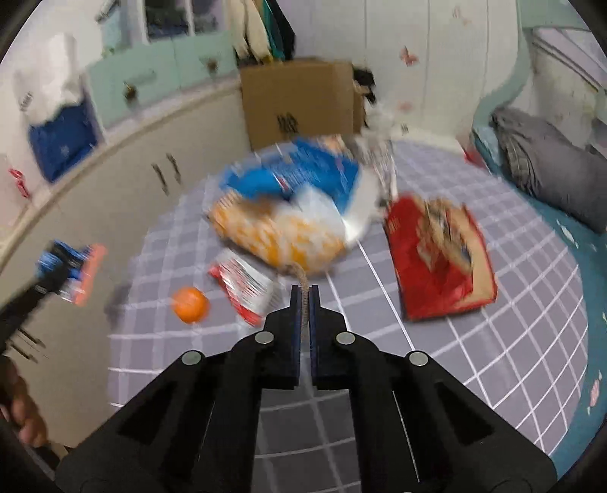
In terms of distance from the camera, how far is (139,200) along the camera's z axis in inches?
24.37

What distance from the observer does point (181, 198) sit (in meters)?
0.304

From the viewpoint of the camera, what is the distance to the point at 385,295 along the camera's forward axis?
173 mm

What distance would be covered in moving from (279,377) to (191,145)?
0.910 meters

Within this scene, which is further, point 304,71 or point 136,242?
point 304,71

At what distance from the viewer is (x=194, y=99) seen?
71.1cm

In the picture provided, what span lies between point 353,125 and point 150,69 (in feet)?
3.215

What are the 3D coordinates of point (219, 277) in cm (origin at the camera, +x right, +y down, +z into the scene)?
(-7.3, 3.7, 18.9)

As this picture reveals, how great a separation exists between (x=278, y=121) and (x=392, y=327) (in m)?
1.002

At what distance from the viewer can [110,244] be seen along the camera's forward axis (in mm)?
539

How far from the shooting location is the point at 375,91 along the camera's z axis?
4.237 feet

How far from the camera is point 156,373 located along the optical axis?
0.130 meters

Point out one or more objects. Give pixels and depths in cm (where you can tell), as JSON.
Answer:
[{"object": "orange", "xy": [190, 304], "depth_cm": 16.5}, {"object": "blue package", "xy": [300, 175], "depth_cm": 19.2}, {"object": "yellow bag", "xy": [281, 235], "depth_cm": 17.3}, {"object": "grey checked table", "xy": [493, 341]}, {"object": "red bag", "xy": [436, 250], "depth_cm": 14.6}]

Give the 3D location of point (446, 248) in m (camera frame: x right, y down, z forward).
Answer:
(0.097, 0.010, 0.139)

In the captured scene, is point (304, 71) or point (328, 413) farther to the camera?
point (304, 71)

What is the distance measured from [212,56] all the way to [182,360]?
116.5 cm

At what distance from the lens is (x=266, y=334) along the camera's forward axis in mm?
80

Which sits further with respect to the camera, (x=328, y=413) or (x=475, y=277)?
(x=475, y=277)
